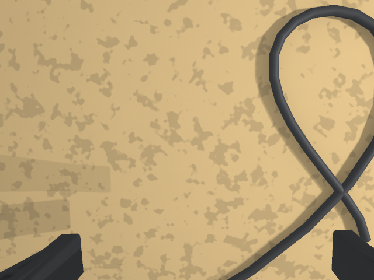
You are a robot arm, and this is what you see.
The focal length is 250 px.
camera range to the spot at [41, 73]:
0.172m
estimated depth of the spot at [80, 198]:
0.183m
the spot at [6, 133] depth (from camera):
0.181m
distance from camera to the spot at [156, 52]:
0.161m
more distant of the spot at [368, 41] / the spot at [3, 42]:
the spot at [3, 42]
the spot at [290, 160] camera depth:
0.162m
